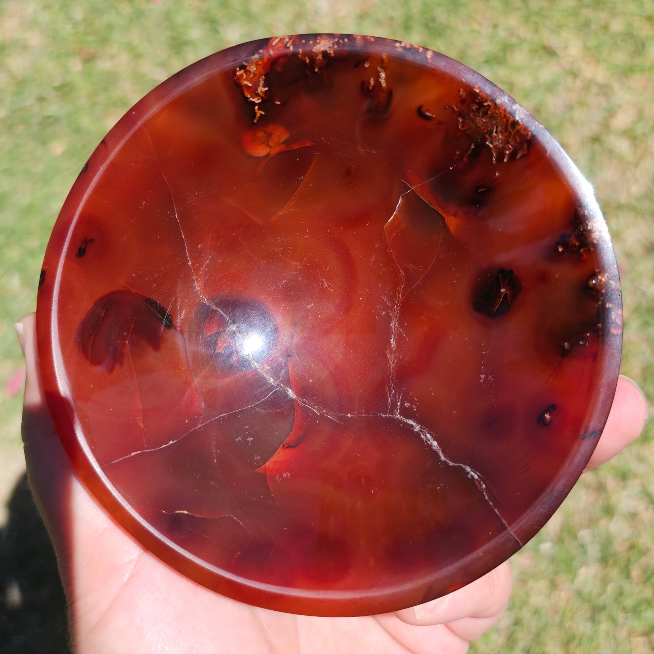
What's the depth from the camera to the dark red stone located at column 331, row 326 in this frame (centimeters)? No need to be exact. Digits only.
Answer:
21
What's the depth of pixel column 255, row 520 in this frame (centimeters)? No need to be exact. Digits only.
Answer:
19
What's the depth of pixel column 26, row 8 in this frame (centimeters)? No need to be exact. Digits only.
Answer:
31
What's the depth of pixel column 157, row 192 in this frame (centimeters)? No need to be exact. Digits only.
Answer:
20
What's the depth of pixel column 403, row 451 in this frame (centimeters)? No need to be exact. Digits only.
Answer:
20
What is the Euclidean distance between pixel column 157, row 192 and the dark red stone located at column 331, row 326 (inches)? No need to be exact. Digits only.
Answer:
2
